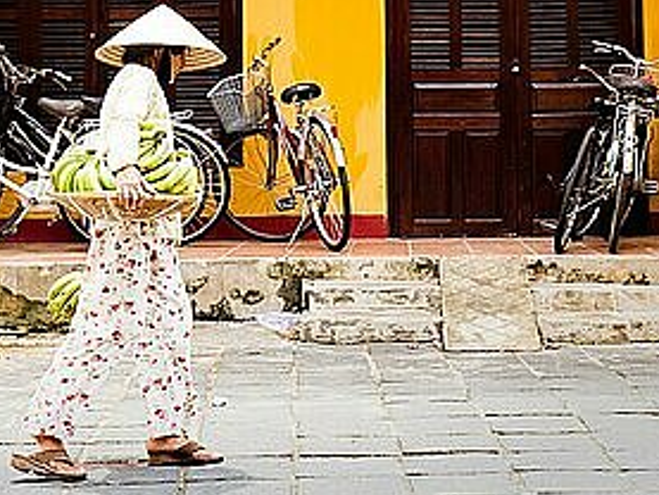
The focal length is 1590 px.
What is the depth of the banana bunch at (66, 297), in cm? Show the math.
Edges: (71, 271), (58, 324)
Actual size ~ 18.9 cm
Size in pixels = sqrt((71 - 58)**2 + (324 - 271)**2) = 55 px
Distance = focal length * actual size / size in pixels = 1590 * 18.9 / 55 = 546.4 cm
